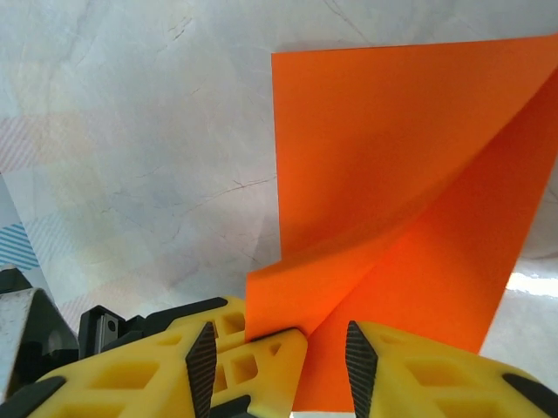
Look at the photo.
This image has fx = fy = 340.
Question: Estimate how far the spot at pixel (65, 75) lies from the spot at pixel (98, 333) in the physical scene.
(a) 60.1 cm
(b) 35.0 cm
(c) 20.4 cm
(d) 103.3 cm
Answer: (c)

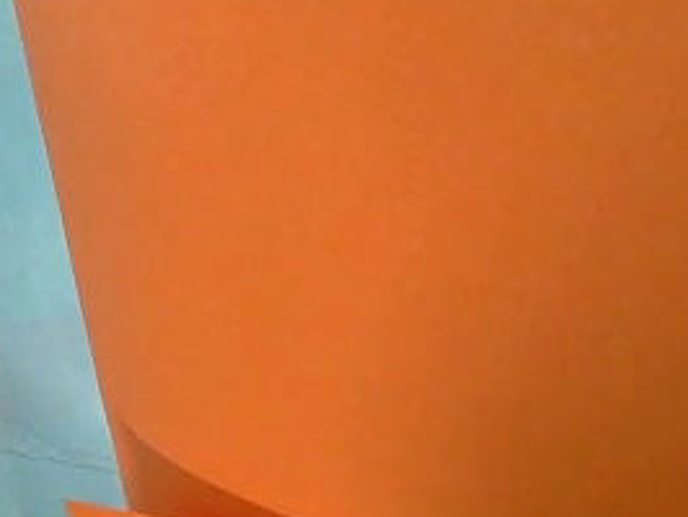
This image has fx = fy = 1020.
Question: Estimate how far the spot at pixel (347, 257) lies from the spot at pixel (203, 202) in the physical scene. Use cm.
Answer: 1.8 cm.

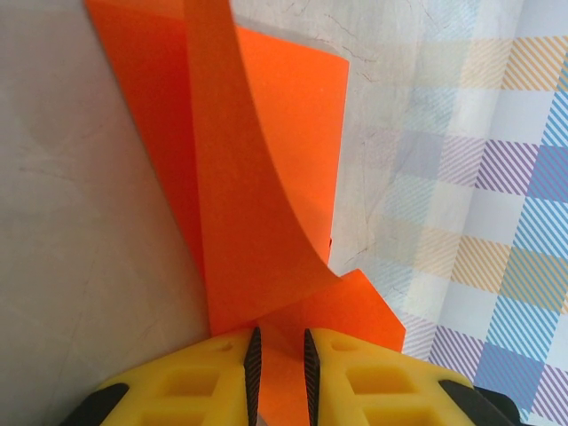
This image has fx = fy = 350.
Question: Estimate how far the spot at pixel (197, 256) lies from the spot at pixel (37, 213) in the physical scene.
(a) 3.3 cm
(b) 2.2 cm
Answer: (a)

